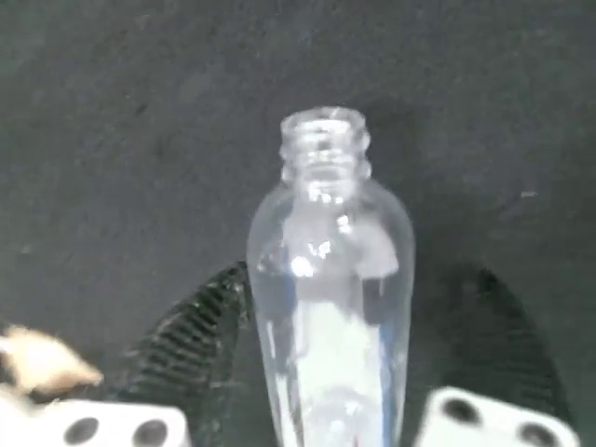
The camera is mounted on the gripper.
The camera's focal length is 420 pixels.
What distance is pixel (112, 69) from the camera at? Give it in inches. approximately 4.4 in
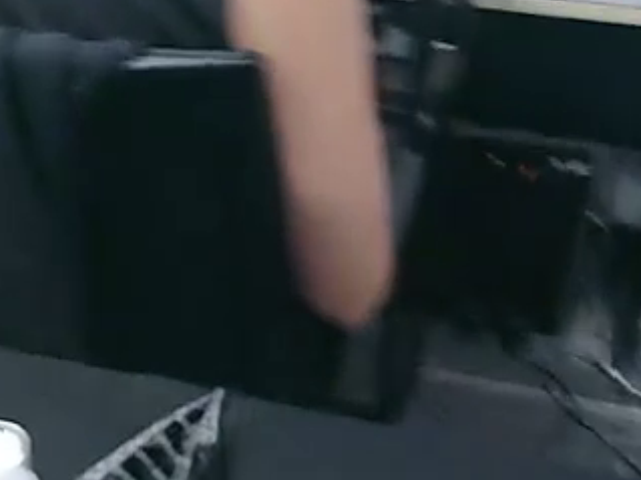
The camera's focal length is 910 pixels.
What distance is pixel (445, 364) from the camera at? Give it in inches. approximately 63.3 in
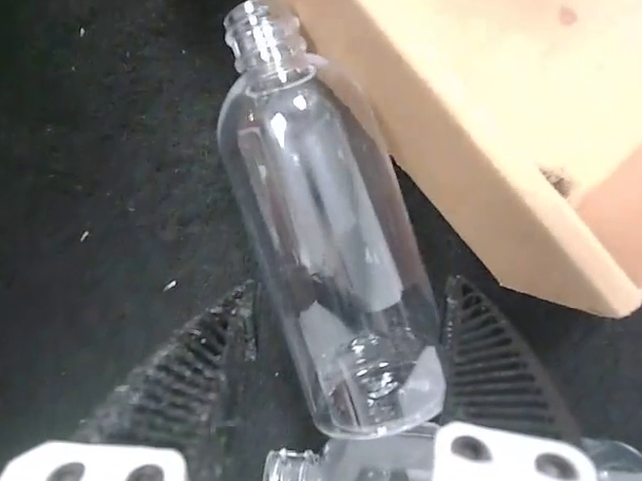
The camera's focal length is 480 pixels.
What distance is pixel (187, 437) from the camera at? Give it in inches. approximately 4.0 in
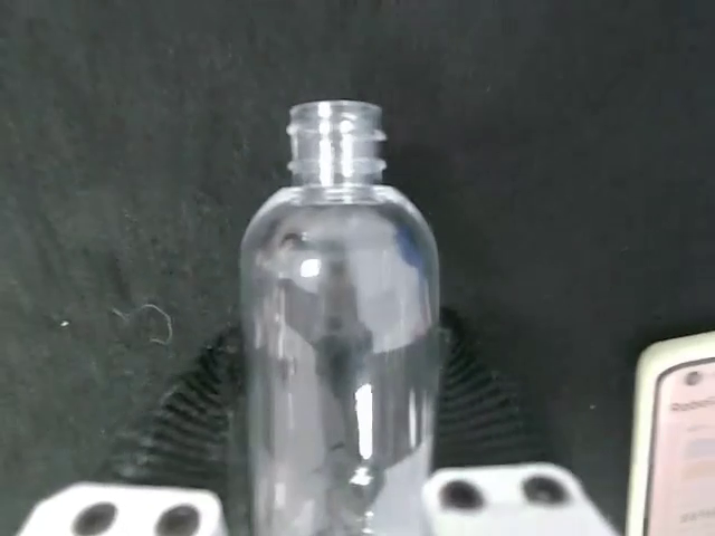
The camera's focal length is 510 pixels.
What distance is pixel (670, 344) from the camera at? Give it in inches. approximately 5.8 in
